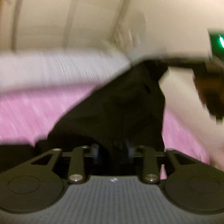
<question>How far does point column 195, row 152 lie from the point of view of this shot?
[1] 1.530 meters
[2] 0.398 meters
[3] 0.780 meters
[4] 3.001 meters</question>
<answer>[3]</answer>
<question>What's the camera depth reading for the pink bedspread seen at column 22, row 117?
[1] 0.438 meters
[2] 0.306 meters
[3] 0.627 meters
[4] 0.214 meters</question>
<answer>[3]</answer>
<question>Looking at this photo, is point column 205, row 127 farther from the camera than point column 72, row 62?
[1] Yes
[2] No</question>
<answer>[2]</answer>
